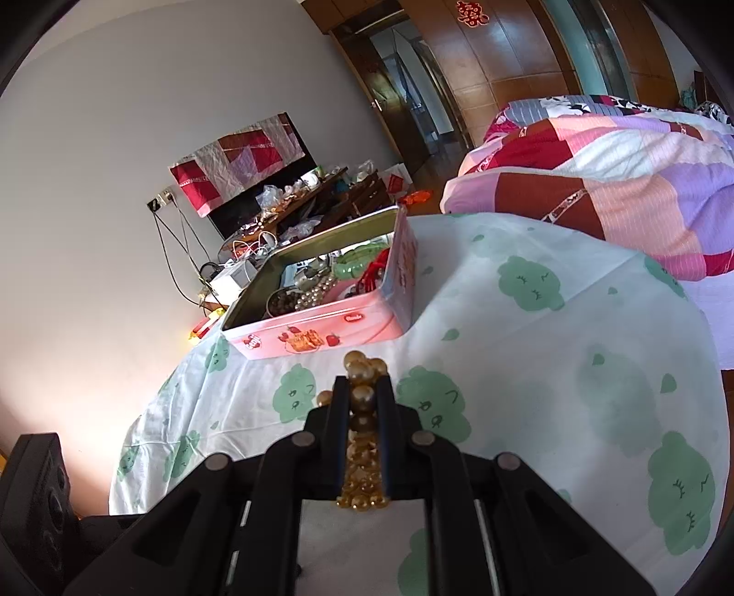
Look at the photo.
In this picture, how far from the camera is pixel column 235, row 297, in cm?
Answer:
119.7 centimetres
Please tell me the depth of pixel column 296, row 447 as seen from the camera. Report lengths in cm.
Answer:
7.5 centimetres
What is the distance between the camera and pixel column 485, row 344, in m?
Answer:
0.172 metres
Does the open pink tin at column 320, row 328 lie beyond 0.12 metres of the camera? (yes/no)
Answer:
yes
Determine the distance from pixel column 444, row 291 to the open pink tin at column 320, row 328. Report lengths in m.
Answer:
0.110 metres
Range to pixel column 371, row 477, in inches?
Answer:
4.8 inches
